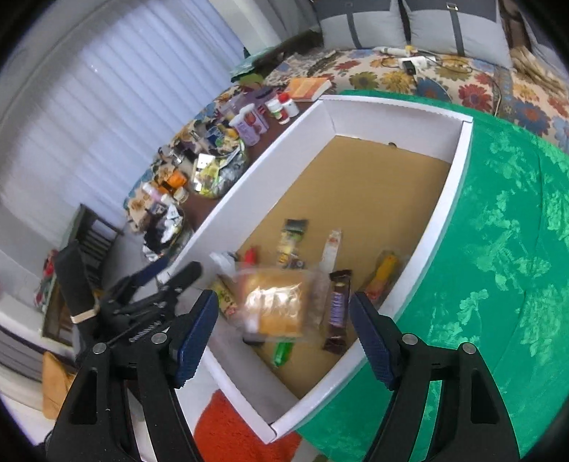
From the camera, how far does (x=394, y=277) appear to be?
0.817 ft

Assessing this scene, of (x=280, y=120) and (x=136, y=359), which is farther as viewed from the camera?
(x=280, y=120)

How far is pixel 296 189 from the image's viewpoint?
16.91 inches

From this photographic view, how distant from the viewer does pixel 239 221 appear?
0.40 metres

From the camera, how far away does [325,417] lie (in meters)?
0.20

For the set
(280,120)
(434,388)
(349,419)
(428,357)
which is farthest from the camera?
(280,120)

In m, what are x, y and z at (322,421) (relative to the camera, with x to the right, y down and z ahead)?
(0.047, 0.232, 0.193)

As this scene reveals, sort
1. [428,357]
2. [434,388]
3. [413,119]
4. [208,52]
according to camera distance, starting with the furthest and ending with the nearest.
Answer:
[208,52]
[413,119]
[434,388]
[428,357]

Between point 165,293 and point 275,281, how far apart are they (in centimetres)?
13.7

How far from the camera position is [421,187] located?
299 millimetres

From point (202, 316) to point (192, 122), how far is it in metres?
1.26

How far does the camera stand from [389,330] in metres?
0.08

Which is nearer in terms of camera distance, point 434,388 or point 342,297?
point 434,388

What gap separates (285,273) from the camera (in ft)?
0.92

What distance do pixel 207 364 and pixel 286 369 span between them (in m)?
0.11

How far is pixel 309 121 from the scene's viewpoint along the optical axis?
410 millimetres

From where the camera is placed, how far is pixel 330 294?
285mm

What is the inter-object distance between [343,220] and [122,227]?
284.0cm

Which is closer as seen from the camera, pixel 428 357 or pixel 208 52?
pixel 428 357

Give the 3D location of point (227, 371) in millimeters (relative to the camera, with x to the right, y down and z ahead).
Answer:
(-63, 156, 204)

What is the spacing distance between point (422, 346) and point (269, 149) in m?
0.39

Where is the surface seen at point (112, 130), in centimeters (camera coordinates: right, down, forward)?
(-190.2, -113.2, 171.9)

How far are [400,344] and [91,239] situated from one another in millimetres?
2980
